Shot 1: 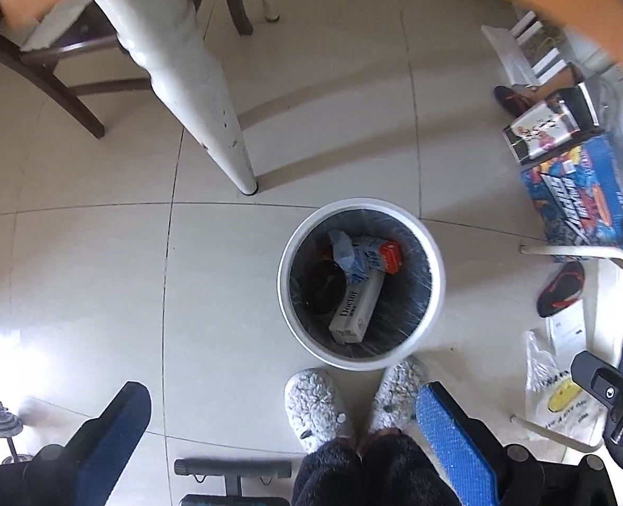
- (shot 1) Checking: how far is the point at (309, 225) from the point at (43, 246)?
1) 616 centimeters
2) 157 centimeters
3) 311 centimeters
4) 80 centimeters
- 4
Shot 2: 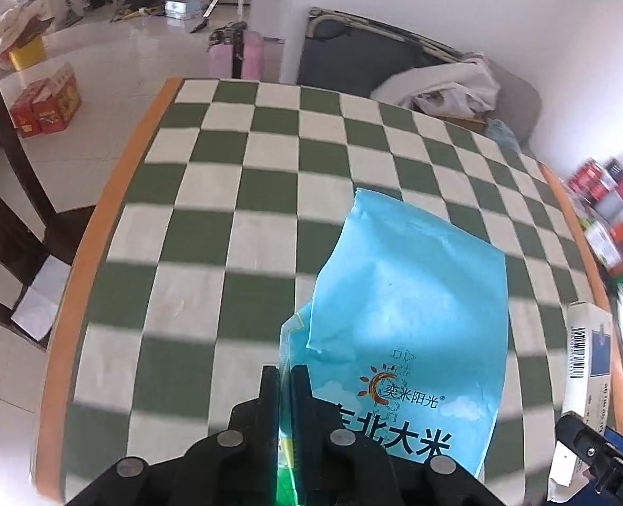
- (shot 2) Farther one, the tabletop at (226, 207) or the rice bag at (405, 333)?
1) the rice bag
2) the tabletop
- 2
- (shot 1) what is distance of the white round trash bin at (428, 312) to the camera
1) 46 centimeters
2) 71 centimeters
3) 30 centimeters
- 1
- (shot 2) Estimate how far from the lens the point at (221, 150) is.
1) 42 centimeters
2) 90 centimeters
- 1
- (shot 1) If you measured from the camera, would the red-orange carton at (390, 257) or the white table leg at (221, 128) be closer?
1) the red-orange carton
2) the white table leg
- 2
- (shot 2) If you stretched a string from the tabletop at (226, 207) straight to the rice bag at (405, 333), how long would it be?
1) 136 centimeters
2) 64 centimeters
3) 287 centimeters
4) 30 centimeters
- 4
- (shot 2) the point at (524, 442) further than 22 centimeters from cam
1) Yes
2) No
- 1
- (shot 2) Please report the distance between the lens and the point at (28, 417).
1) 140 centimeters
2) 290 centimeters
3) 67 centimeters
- 3
